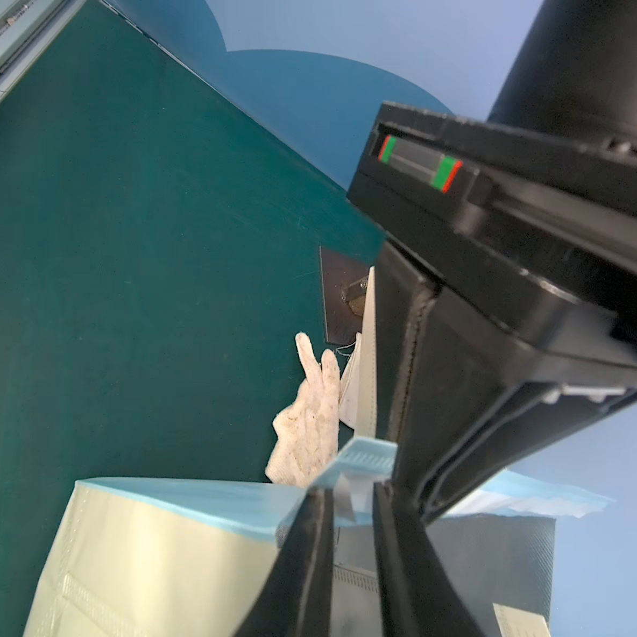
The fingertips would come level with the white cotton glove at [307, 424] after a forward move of 26.9 centimetres.
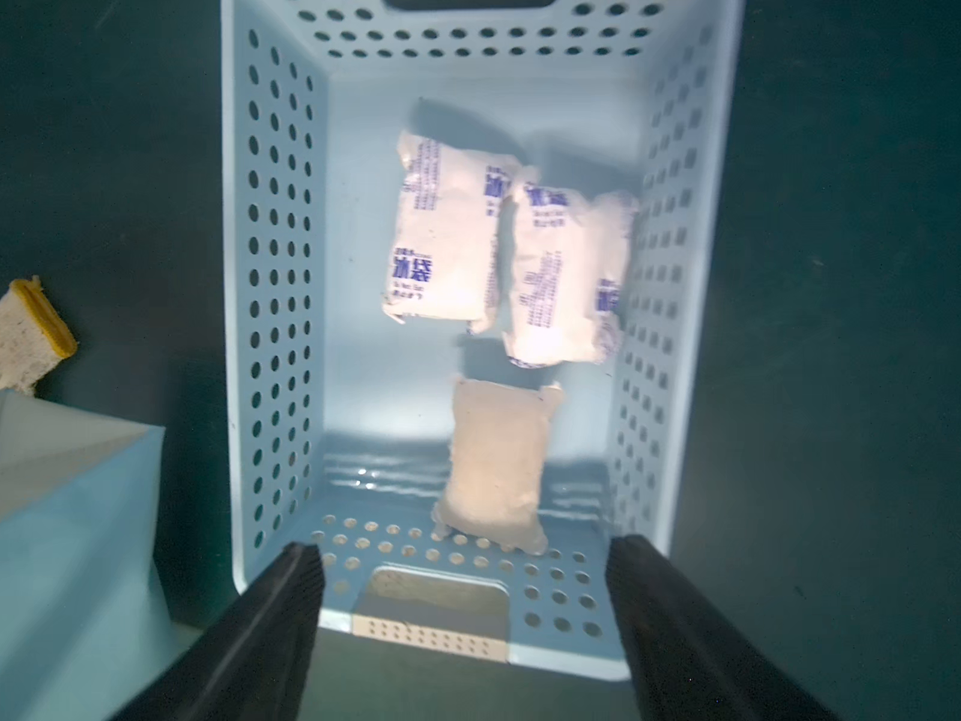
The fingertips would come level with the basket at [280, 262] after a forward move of 16.0 centimetres.
